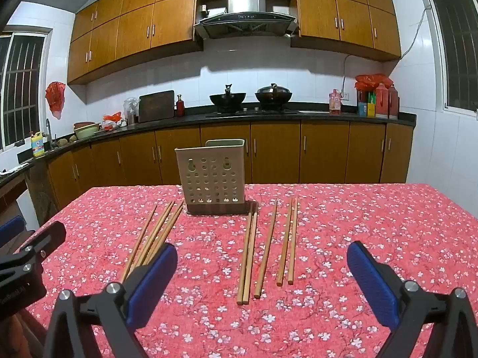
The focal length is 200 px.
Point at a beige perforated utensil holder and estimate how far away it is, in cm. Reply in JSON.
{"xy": [211, 171], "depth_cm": 38.5}
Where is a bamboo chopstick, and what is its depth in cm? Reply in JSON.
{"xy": [143, 231], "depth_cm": 34.3}
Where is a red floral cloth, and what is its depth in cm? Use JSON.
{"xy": [303, 342], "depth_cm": 16.9}
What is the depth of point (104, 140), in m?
1.384
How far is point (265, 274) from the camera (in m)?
0.267
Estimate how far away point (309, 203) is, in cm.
46.8
